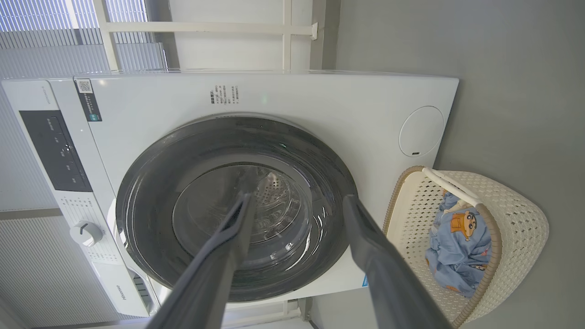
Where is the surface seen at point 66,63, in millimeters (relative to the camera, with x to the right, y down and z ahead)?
(-1046, -463, 1010)

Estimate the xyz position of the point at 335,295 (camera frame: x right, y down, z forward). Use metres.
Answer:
(0.216, 0.648, 1.105)

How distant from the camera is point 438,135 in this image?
1.559 feet

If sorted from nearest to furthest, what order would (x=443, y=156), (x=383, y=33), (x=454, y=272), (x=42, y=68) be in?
(x=454, y=272) → (x=443, y=156) → (x=383, y=33) → (x=42, y=68)

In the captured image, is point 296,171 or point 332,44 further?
point 332,44

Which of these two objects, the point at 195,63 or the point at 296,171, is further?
the point at 195,63

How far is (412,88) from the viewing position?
419 mm

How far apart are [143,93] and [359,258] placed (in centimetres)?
38.6

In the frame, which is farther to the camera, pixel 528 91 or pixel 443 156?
pixel 443 156

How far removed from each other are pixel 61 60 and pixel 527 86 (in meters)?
1.618

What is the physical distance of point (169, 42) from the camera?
1.010m

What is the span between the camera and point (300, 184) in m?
0.439

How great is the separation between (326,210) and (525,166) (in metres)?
0.335

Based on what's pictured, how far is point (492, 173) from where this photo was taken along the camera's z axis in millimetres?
399

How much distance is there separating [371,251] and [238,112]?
341 mm

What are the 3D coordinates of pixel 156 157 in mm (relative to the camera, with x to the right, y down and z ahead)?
(-205, -9, 347)

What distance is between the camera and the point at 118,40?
0.966 meters

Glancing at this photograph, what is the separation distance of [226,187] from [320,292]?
0.398 meters

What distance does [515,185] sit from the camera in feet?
1.191

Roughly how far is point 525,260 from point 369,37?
2.433ft

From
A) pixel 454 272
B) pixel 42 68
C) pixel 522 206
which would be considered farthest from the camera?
pixel 42 68

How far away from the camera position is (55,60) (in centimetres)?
99.7

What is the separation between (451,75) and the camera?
1.561 ft
